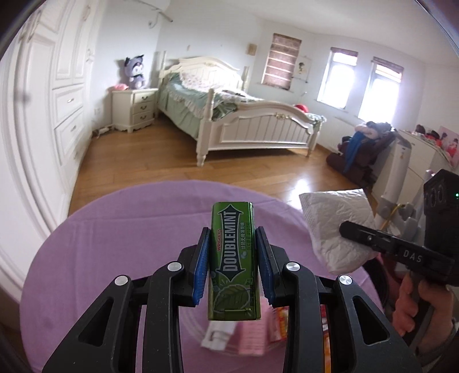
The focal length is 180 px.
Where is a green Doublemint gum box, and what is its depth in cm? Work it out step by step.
Pixel: (234, 258)
Edges: (210, 261), (255, 261)
Size in the image = 255 - 210 = 45 px
Actual size ~ 2.7 cm
Depth = focal length * actual size / size in the image = 180 * 2.7 / 45 = 10.8 cm
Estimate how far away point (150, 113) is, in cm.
231.3
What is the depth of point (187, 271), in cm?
8.1
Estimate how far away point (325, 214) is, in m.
0.184
